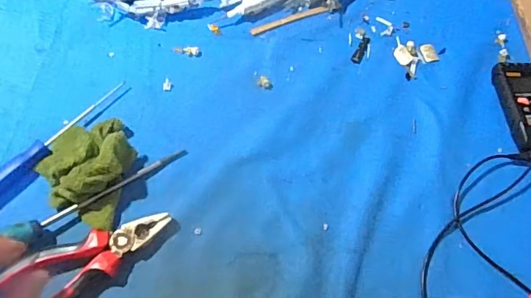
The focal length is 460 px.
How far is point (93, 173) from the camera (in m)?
0.435
